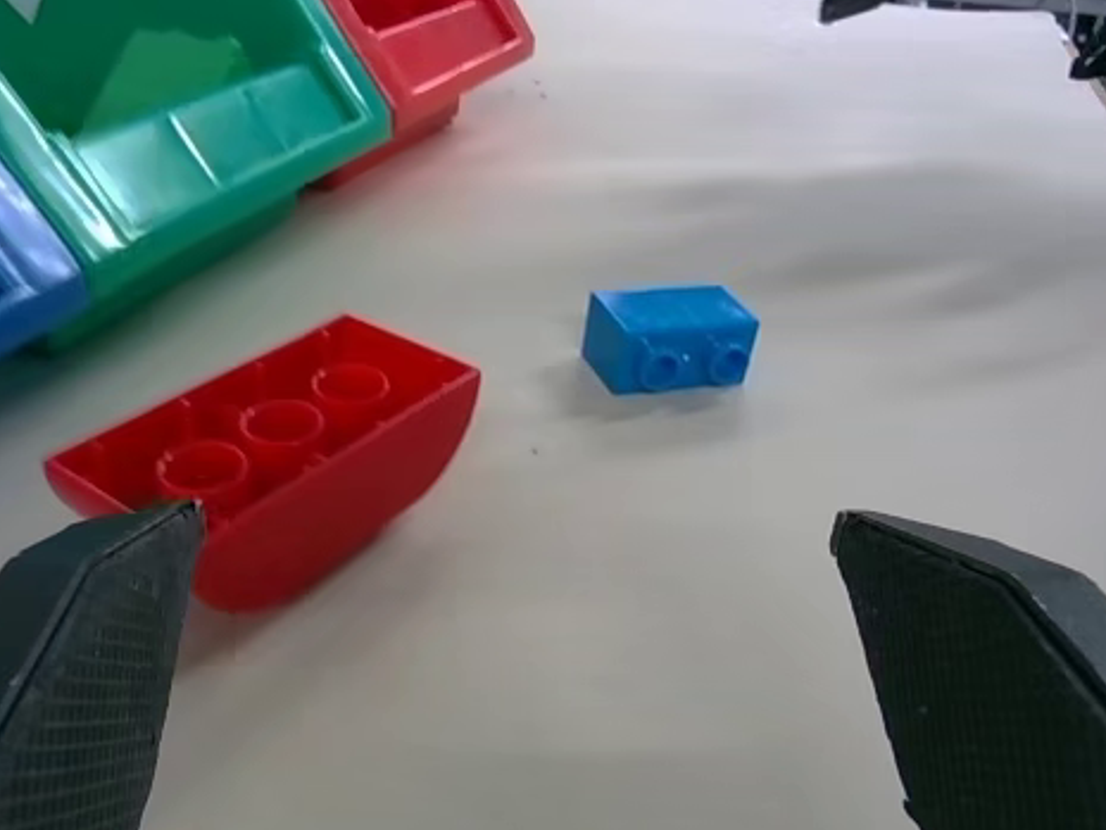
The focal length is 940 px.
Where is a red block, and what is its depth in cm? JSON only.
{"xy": [281, 462], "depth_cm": 14.2}
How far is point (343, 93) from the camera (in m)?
0.253
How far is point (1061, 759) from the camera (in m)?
0.066
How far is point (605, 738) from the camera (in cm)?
13.0
